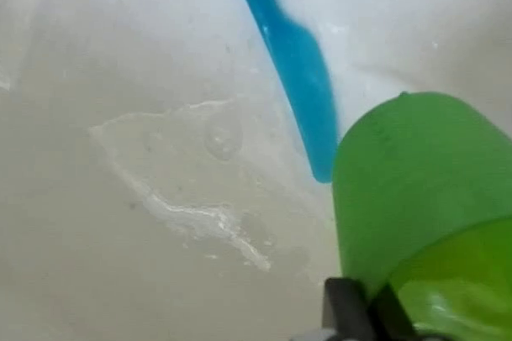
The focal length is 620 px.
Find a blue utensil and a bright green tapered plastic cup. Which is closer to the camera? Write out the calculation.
Blue utensil: at (291, 43), depth ≈ 29.3 cm
Bright green tapered plastic cup: at (429, 244), depth ≈ 14.9 cm
Comparison: 14.9 < 29.3
Answer: bright green tapered plastic cup
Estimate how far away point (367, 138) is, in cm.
20.1
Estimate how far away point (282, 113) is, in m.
0.307
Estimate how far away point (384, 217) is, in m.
0.168
